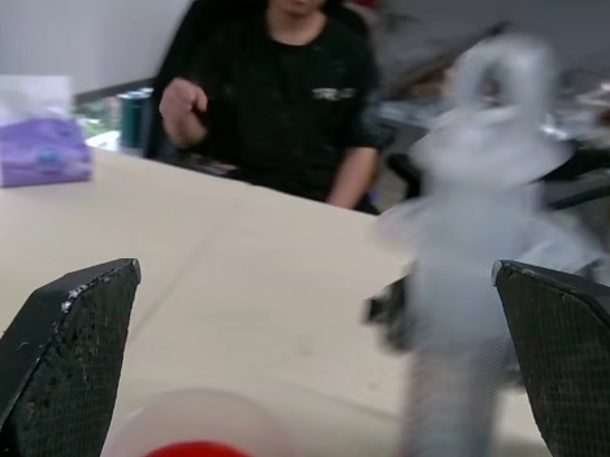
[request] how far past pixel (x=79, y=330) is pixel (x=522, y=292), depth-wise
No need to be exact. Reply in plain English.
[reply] Roughly 1 in farther from the camera.
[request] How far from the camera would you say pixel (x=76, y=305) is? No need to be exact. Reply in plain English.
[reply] Approximately 3 in.
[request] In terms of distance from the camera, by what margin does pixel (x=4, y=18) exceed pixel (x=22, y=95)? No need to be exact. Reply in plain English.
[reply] Roughly 10 in.
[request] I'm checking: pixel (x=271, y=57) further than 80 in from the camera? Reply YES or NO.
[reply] NO
